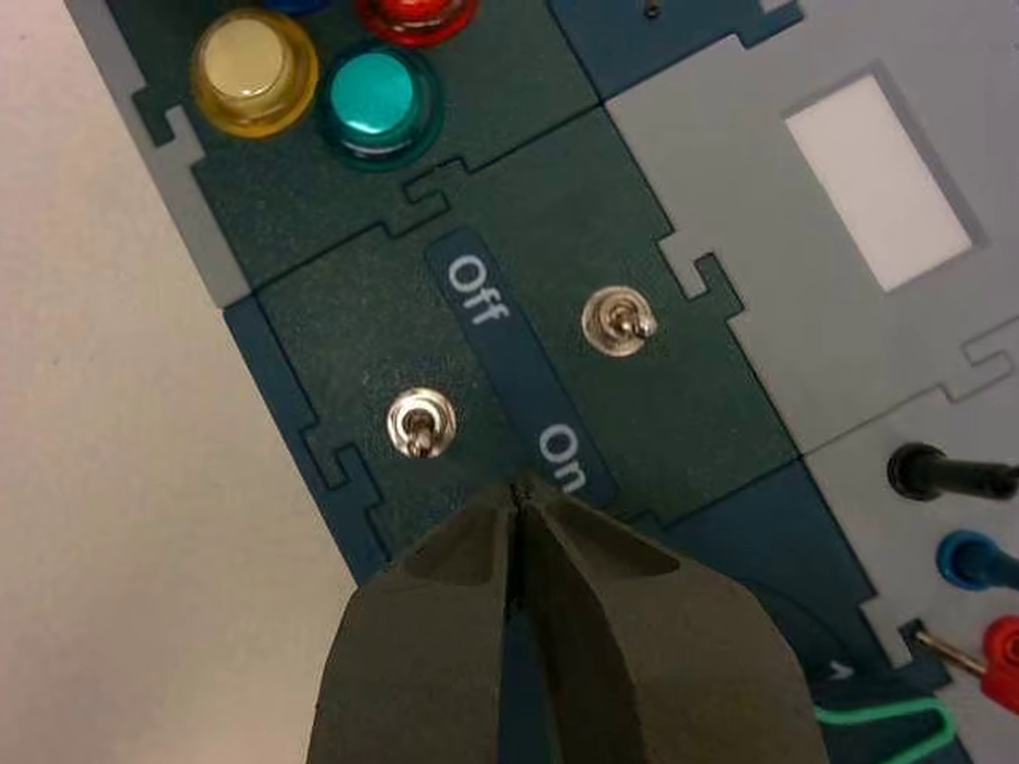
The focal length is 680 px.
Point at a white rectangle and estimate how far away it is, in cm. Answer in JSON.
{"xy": [873, 174], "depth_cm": 16.4}
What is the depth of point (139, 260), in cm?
17.7
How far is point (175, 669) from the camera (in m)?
0.171
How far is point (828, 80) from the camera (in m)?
0.166
